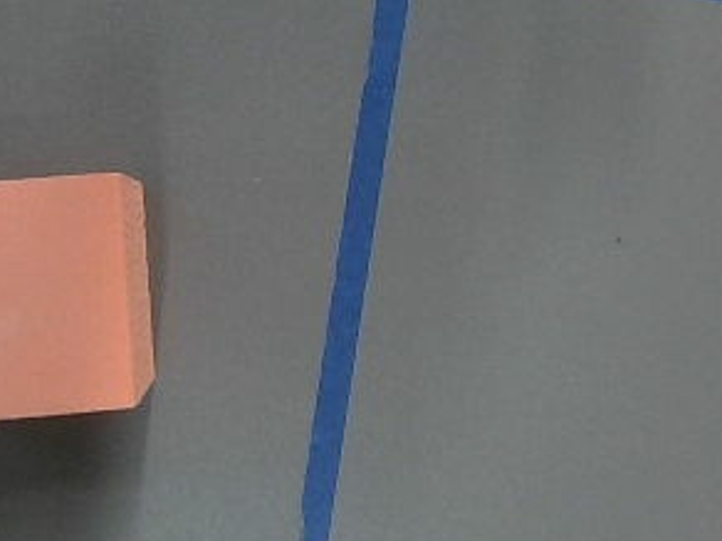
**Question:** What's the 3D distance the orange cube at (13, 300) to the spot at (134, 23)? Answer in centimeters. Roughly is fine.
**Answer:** 10 centimeters

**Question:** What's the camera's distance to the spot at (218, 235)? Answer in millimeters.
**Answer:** 353 millimeters

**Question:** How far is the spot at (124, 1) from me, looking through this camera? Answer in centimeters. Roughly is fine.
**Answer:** 35 centimeters

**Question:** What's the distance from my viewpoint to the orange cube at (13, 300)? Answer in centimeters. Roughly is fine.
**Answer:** 29 centimeters

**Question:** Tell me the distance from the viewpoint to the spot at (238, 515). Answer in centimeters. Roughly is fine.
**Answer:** 36 centimeters

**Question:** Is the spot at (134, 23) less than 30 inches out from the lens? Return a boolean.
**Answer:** True

